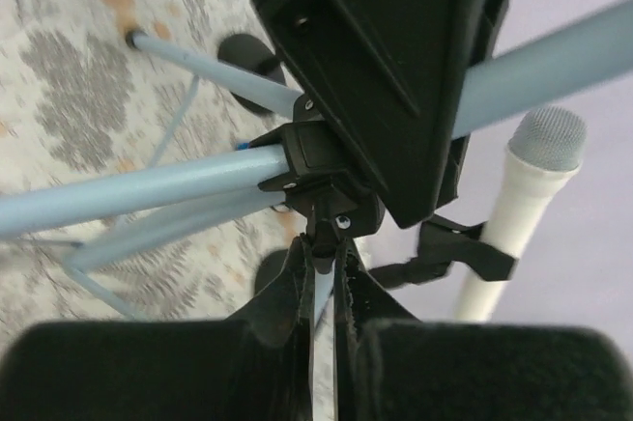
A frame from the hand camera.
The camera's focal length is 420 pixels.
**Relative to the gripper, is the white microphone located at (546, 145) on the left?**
nope

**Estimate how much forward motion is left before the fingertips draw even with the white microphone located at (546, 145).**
11.5 cm

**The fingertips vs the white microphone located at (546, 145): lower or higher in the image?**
lower

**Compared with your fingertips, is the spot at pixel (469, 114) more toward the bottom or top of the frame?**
top

